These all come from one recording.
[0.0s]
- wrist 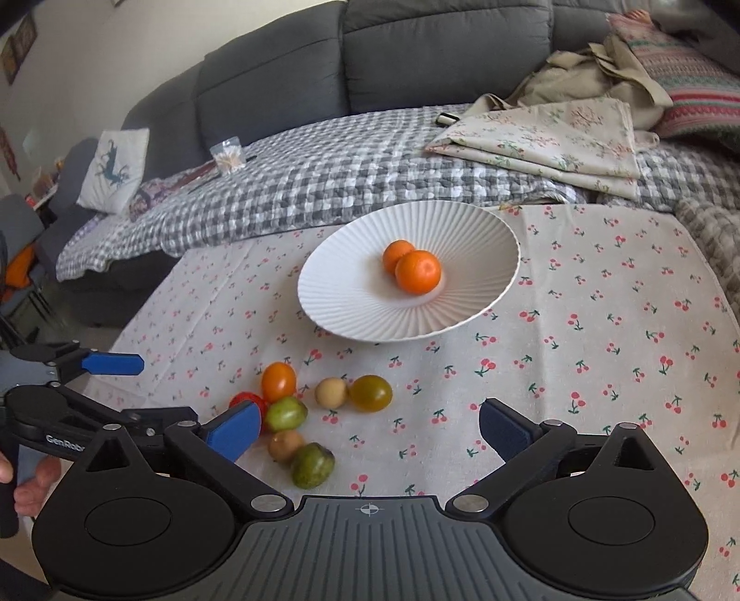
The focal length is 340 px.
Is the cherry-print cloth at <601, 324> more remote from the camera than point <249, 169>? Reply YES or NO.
NO
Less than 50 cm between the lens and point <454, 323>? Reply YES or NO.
YES
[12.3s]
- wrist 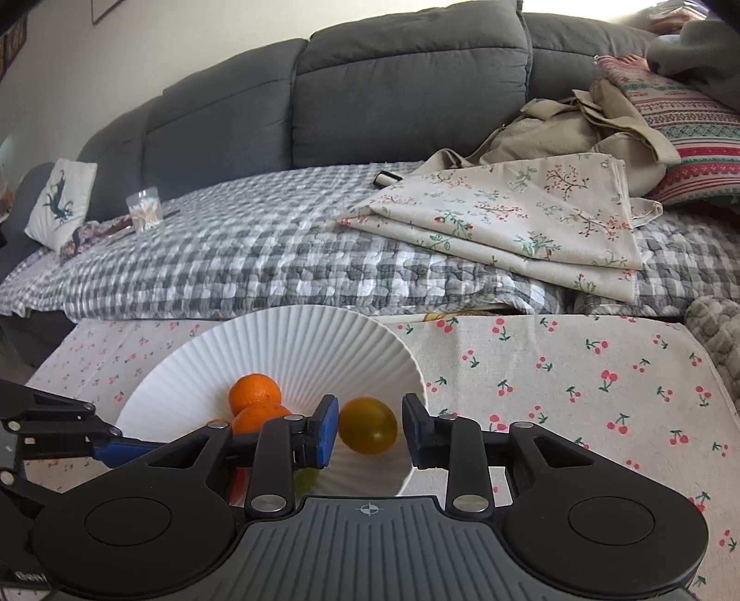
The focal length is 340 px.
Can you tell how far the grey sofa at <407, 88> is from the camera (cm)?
I'd say 61.9 cm.
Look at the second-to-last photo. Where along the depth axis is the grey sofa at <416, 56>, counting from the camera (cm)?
The grey sofa at <416, 56> sits about 68.0 cm away.
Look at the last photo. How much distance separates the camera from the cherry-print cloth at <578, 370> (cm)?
20.7 cm from the camera.
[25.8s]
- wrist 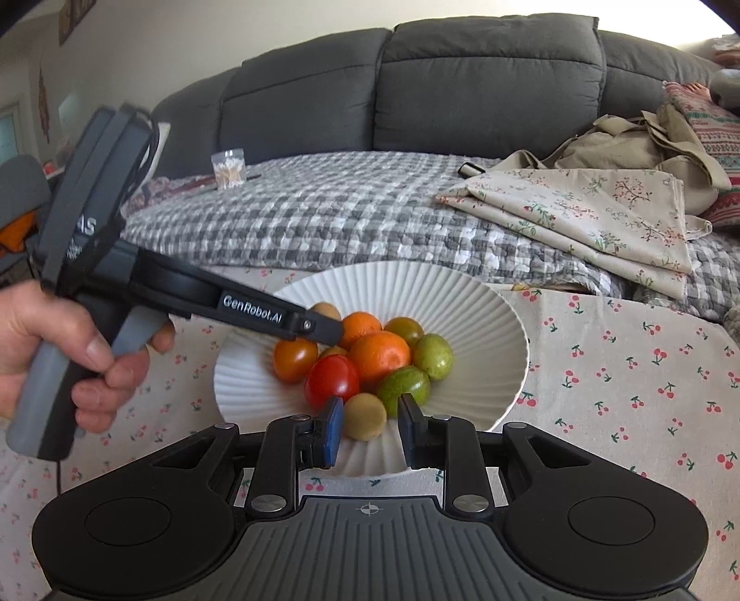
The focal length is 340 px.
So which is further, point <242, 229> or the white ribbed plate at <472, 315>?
It would be point <242, 229>.
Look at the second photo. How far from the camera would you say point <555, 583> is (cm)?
3.5 cm, roughly.
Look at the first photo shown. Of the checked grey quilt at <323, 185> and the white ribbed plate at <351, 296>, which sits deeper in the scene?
The checked grey quilt is farther.
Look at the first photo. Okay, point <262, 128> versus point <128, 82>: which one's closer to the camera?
Point <262, 128> sits closer.
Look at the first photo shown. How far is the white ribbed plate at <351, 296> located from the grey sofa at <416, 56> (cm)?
I get 74.1 cm.
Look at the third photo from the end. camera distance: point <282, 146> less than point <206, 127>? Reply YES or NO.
YES
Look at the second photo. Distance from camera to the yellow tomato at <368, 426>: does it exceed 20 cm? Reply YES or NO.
NO
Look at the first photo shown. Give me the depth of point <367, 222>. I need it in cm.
Approximately 39.5 cm.
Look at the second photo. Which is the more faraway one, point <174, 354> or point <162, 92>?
My answer is point <162, 92>.
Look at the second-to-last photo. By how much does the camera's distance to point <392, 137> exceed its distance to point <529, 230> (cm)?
By about 34.8 cm.
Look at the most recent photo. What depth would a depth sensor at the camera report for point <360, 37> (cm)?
It's about 77.4 cm away.
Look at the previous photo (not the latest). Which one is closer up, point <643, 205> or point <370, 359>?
Should be point <370, 359>.
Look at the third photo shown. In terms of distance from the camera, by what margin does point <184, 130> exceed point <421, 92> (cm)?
Something like 31.6 cm.
